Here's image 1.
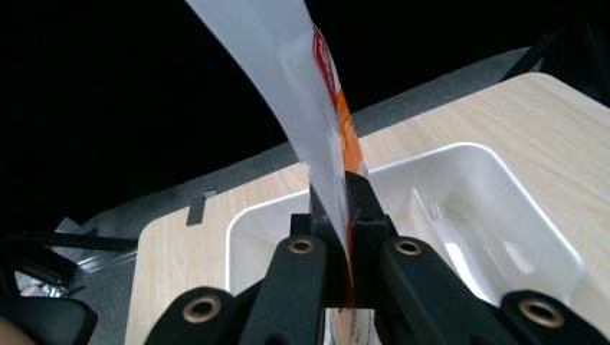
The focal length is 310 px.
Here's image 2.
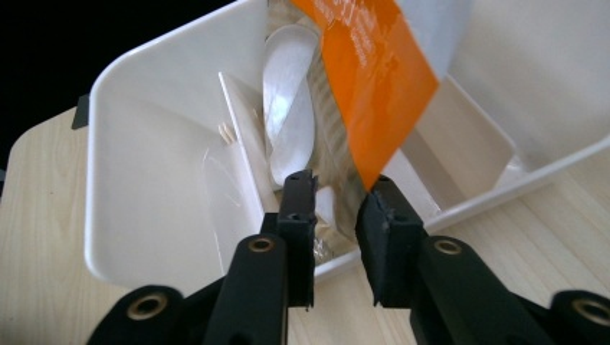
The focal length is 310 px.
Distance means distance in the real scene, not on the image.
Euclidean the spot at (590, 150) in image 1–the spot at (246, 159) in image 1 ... 106.7 cm
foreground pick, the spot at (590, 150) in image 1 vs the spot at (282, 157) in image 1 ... the spot at (590, 150) in image 1
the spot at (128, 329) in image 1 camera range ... 34.5 cm
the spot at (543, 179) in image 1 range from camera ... 32.7 cm
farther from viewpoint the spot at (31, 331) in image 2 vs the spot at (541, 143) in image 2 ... the spot at (31, 331) in image 2
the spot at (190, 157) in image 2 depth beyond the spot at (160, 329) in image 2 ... 17.8 cm
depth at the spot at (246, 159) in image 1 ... 125.4 cm
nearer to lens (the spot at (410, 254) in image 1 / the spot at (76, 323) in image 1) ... the spot at (410, 254) in image 1
